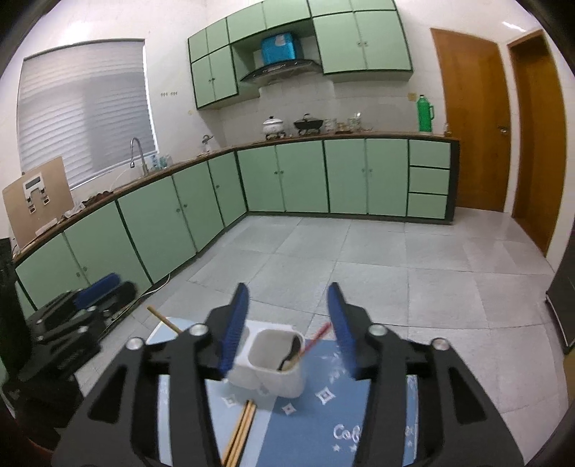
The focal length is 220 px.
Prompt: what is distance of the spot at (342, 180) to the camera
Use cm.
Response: 188.0 centimeters

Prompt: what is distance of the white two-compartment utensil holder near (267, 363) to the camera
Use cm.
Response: 28.4 centimeters

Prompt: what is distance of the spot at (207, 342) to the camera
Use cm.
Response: 7.6 centimeters

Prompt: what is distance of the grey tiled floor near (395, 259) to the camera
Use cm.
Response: 138.5 centimeters

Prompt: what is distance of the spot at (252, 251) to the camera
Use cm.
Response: 175.9 centimeters

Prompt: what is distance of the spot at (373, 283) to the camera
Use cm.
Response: 122.8 centimeters

